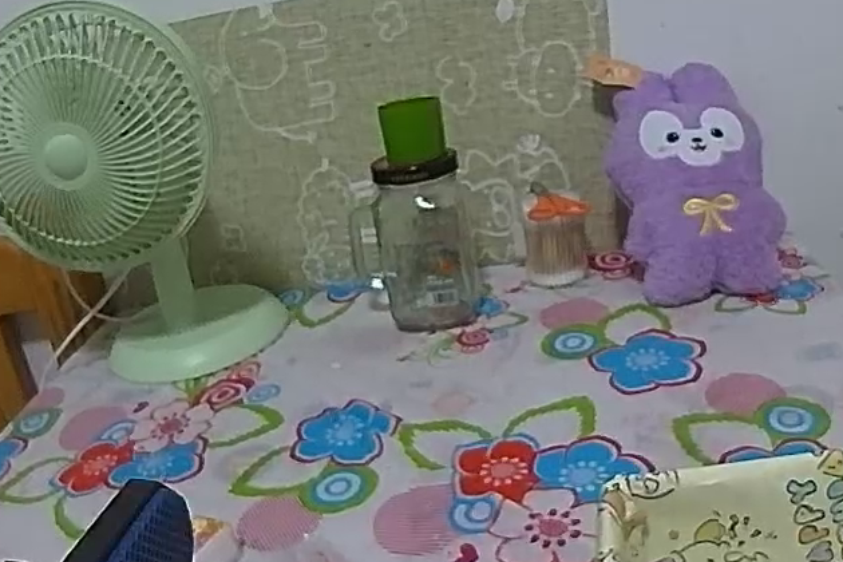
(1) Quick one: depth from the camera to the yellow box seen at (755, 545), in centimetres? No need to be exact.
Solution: Around 30 cm
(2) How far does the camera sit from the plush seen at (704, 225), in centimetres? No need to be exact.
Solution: Around 66 cm
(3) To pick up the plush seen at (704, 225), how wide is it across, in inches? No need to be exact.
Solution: Around 5 in
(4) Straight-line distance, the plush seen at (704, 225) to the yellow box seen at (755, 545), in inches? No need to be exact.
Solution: Around 15 in
